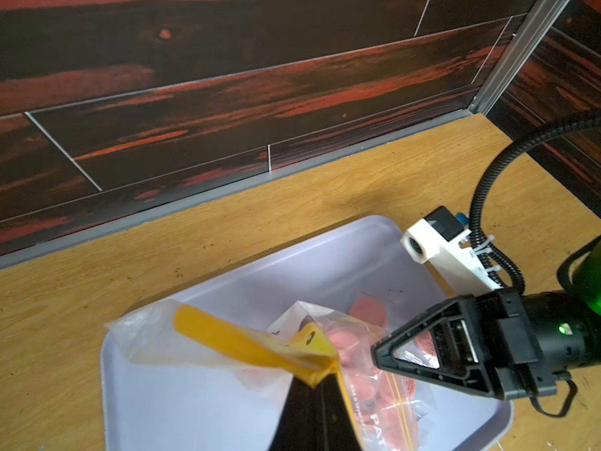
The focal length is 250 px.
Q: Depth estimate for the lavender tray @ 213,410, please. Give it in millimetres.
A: 252 mm
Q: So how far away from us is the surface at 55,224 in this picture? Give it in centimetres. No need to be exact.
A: 34 cm
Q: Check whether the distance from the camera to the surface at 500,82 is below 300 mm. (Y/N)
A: N
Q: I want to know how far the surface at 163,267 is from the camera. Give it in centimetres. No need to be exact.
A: 33 cm
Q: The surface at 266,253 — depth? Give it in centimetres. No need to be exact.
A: 34 cm
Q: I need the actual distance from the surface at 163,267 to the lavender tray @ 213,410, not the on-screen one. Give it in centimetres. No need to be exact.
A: 17 cm
